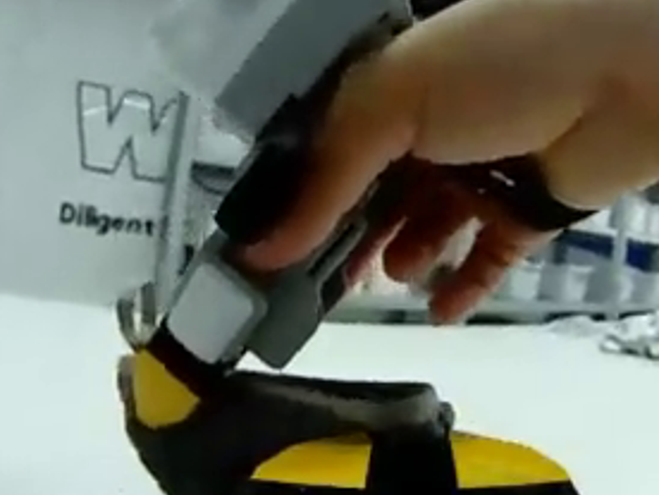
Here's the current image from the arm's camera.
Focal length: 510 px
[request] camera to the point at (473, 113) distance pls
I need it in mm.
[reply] Around 119mm.
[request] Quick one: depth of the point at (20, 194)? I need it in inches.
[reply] Around 88in.
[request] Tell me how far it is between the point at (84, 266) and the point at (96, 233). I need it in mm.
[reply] Around 185mm.
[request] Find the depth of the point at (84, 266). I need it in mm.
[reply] Around 2437mm.
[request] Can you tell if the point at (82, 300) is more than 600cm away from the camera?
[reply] Nope.
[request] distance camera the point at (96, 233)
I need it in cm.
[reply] Around 246cm.
